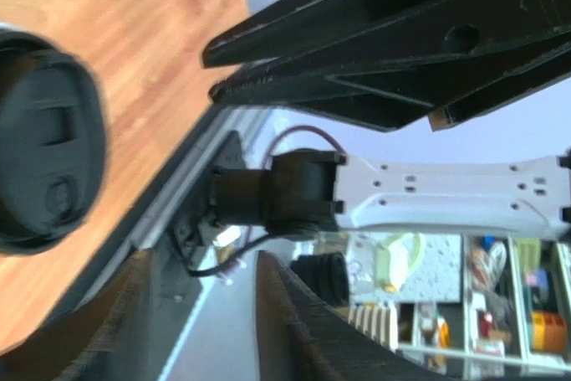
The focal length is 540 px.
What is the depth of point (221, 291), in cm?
64.5
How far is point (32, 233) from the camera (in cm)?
20.3
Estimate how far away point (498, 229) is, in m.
0.47
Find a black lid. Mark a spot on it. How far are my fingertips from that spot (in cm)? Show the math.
Where the fingertips would meet: at (205, 265), depth ≈ 14.9 cm
Black lid: at (20, 139), depth ≈ 19.3 cm
Forward = object depth − fingertip depth = 19.3 − 14.9 = 4.4 cm
Right of the fingertips ≈ -6.6 cm
Down from the fingertips ≈ -3.9 cm
Total distance = √(forward² + right² + down²) = √(4.4² + (-6.6)² + (-3.9)²) = 8.8 cm
